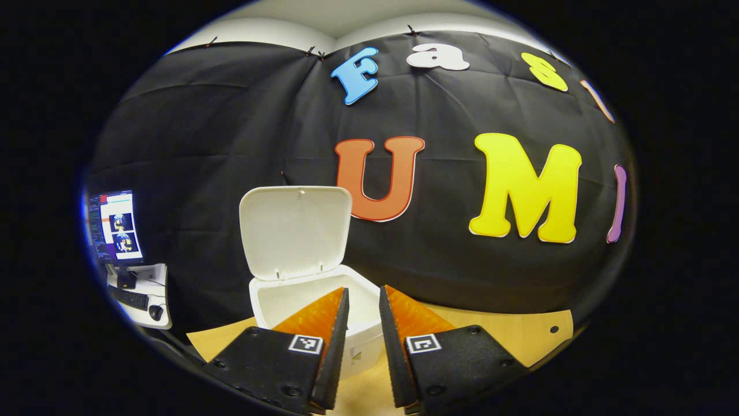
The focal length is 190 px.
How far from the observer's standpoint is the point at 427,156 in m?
0.466

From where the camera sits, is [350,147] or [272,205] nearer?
[272,205]

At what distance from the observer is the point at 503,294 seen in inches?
15.08

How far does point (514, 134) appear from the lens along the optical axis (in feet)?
1.062

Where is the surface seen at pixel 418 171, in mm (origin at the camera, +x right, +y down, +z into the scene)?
(142, -129, 483)

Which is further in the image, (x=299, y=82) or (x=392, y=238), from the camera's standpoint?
(x=299, y=82)

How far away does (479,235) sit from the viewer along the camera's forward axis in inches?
15.90

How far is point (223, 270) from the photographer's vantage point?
623 mm

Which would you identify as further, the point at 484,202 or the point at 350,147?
the point at 350,147

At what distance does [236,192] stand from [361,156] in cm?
53.3

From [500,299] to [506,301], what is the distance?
0.028 m

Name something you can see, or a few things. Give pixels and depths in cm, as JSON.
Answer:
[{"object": "white plastic bin", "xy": [288, 294], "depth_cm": 27.7}]

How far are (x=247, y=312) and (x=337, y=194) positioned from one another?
953 millimetres

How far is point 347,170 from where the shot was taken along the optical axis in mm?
597

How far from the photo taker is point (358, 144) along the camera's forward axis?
0.576m

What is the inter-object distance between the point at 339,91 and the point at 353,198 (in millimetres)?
541

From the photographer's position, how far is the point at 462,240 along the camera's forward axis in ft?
1.411

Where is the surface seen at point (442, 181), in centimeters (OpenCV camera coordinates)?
(19.7, -9.4, 45.0)
